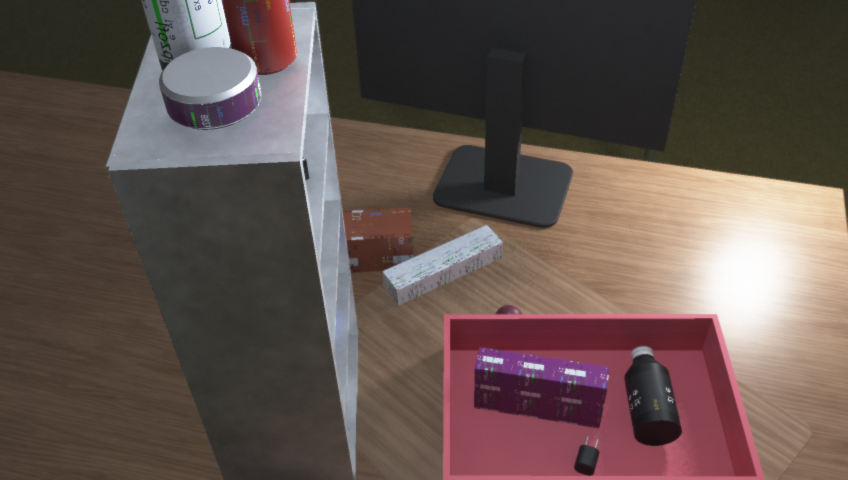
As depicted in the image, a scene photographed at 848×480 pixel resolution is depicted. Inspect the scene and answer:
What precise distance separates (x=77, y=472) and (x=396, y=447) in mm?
422

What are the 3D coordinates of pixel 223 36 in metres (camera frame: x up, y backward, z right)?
(0.190, -0.802, -0.187)

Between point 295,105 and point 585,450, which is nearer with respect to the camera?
point 295,105

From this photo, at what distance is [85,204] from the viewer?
1.515m

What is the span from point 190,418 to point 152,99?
0.557 m

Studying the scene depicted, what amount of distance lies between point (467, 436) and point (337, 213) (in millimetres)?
350

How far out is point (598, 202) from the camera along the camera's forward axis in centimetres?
147.9

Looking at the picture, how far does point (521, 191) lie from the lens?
1490mm

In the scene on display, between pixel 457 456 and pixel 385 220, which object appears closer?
pixel 457 456

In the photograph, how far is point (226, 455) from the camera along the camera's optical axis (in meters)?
1.029

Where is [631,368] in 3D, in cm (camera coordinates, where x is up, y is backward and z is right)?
(-17.4, -116.4, 28.1)

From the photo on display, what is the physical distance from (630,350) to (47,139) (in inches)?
45.41

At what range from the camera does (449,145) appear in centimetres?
160.2

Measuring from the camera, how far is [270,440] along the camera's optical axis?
3.313ft

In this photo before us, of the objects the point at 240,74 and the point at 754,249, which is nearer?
the point at 240,74

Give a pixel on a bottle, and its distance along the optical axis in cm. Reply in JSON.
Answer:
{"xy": [651, 400], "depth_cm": 111.5}

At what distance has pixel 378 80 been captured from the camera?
56.67 inches

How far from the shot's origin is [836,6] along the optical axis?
3144 millimetres
